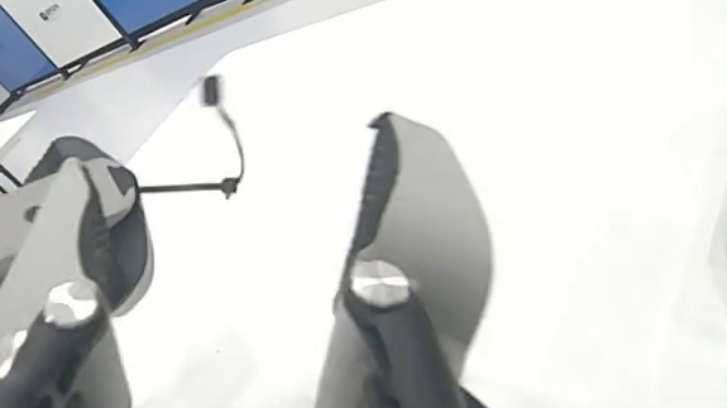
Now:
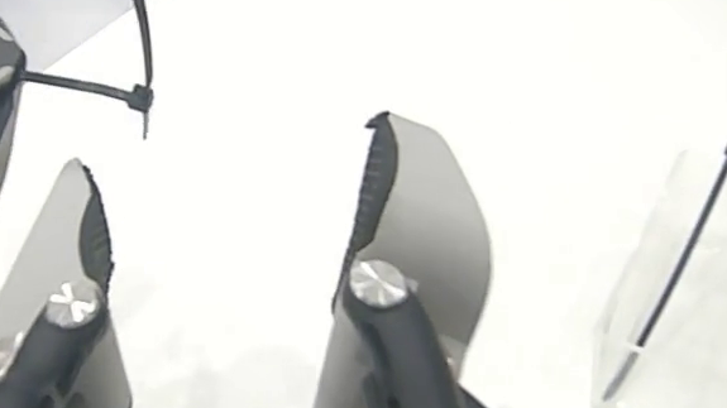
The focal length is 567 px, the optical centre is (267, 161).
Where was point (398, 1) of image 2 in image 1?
[433, 14]
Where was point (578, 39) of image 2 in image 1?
out of view
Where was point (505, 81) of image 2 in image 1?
[557, 56]
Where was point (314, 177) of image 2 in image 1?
hidden
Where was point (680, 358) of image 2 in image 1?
out of view
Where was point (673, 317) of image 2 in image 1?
out of view
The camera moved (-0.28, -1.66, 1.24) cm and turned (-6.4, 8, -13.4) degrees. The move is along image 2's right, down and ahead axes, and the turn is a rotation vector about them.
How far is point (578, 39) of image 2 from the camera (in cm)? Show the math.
Same point in image 1: out of view, so can't triangulate
Depth ~ 34.4 cm
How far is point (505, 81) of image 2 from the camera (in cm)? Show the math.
Same point in image 1: (557, 56)
Lens distortion: small
Without the rotation = (557, 56) rotated by (6.4, -8, 13.4) degrees = (491, 57)
Shift in y = 57 - 81 = -24 px
Pixels from centre = 57 - 161 = -104 px
Depth = (focal length * move down - pixels from centre * move ahead) / shift = (567 * (-1.66) - (-104) * 1.24) / (-24) = (-941.22 - (-128.96)) / (-24) = -812.26 / (-24) = 33.8 cm
